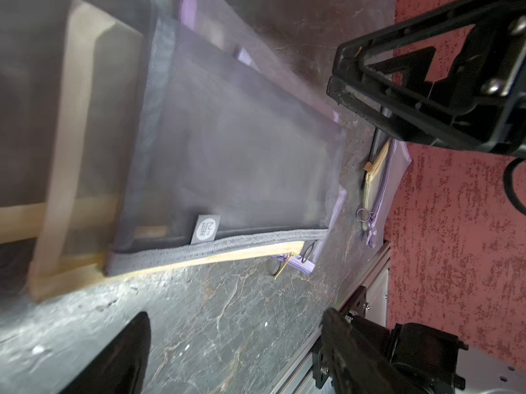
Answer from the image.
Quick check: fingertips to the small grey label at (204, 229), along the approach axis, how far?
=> about 7.3 cm
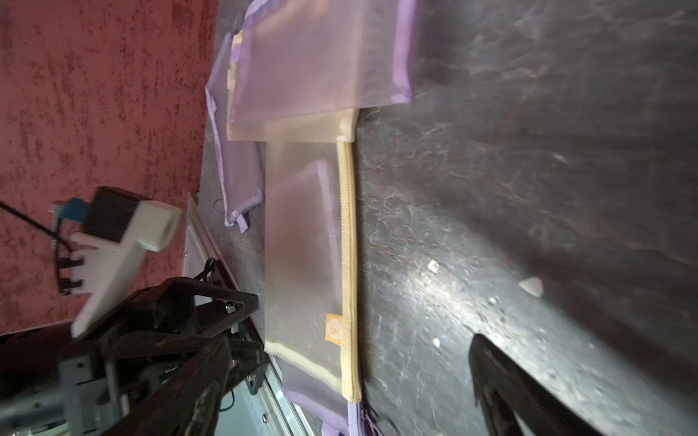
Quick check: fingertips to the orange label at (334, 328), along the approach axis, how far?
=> about 7.4 cm
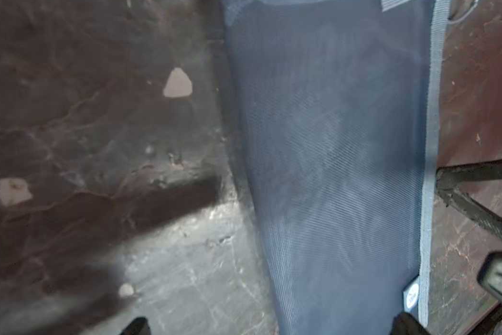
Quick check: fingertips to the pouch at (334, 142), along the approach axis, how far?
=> about 6.4 cm
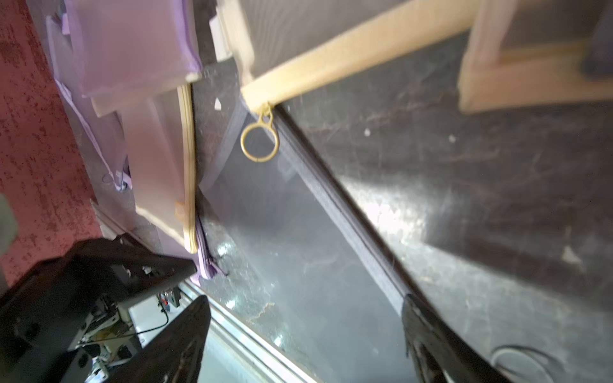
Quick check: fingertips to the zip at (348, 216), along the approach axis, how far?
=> about 5.3 cm
